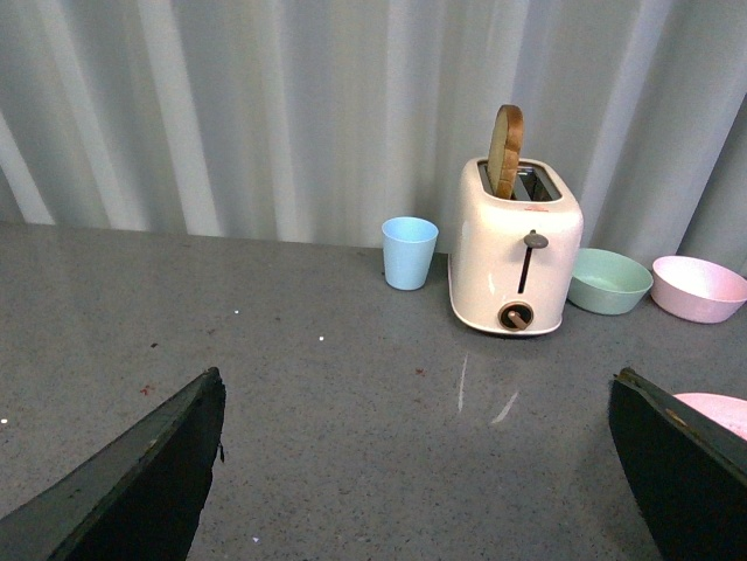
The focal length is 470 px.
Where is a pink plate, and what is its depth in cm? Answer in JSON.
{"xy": [725, 409], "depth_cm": 44.3}
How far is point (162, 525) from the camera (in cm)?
7.5
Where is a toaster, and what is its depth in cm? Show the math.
Position in the image: (511, 260)
Endpoints: (456, 238), (575, 255)
Size in the image = sqrt((575 - 456)^2 + (255 - 238)^2) = 120 px
Physical size: about 13.4 cm
Distance from the camera = focal length * physical size / size in the image = 470 * 13.4 / 120 = 52.5 cm
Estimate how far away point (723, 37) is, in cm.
55.3
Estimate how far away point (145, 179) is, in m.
0.77
